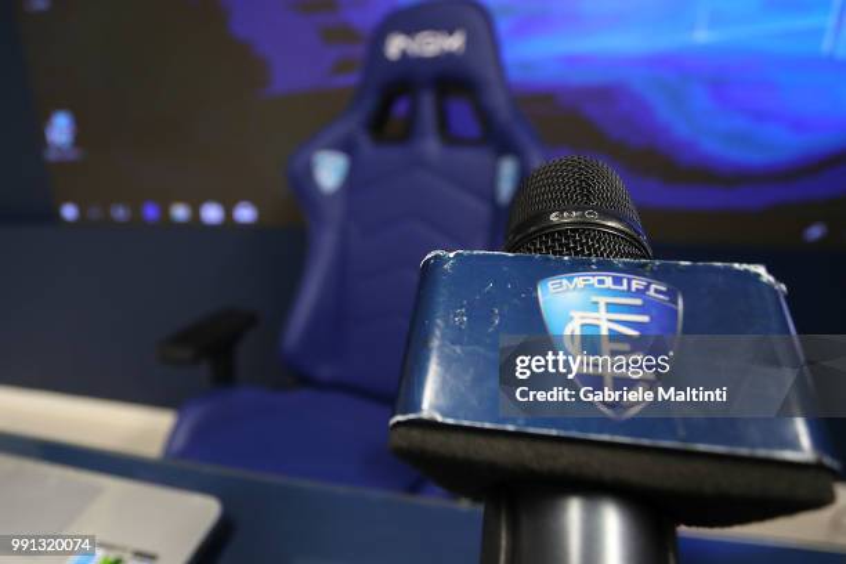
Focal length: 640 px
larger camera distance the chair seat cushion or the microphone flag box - The chair seat cushion
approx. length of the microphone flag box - 175 mm
